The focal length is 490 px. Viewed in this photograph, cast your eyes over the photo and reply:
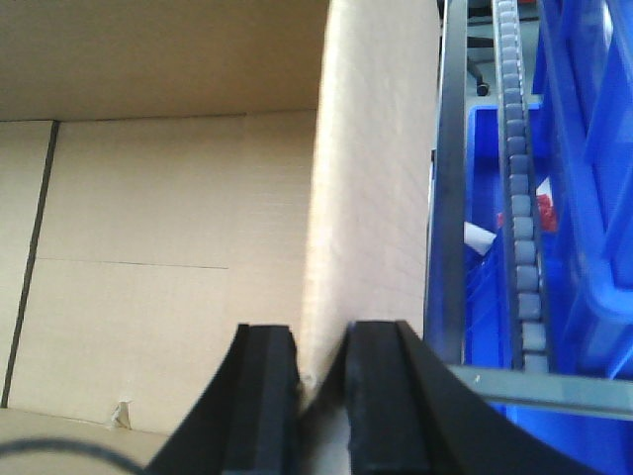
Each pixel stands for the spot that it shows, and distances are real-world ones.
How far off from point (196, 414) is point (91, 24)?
27.0 cm

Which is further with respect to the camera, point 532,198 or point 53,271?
point 532,198

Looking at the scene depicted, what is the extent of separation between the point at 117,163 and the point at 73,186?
0.043 metres

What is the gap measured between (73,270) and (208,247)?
0.120m

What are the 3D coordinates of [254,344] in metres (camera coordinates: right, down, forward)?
(-0.013, 0.025, 0.100)

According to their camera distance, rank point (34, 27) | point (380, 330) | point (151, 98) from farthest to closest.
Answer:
point (151, 98) → point (34, 27) → point (380, 330)

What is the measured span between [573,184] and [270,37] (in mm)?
261

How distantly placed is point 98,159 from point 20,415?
208 millimetres

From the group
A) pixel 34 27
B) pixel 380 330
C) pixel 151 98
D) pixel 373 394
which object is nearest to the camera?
pixel 373 394

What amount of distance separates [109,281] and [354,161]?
0.324 m

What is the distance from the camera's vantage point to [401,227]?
0.571ft

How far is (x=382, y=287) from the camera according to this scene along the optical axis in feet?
0.485

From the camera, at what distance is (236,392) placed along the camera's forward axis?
3.42 inches

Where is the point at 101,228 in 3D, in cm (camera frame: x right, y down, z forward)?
(-17.4, 0.6, 40.1)

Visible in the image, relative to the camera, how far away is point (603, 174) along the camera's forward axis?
368 millimetres

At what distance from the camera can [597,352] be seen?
39.5cm

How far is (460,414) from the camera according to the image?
75mm

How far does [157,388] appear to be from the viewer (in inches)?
13.94

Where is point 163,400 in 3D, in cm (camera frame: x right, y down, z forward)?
(-10.8, 12.7, 35.0)

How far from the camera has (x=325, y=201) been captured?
106 mm

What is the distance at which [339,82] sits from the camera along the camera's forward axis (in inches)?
4.50

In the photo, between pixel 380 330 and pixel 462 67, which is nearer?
pixel 380 330
